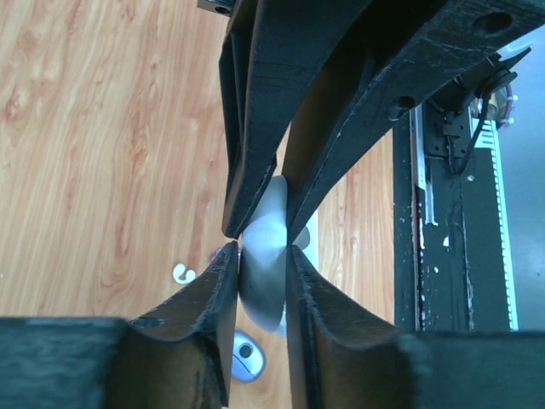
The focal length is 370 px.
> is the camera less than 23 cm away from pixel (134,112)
no
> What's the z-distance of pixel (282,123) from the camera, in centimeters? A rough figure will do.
11 cm
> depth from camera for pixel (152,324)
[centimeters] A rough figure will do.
7 cm
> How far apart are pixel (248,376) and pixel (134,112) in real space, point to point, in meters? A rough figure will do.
0.39 m
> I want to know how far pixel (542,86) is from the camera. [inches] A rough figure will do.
24 in
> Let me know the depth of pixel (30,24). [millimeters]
557 mm
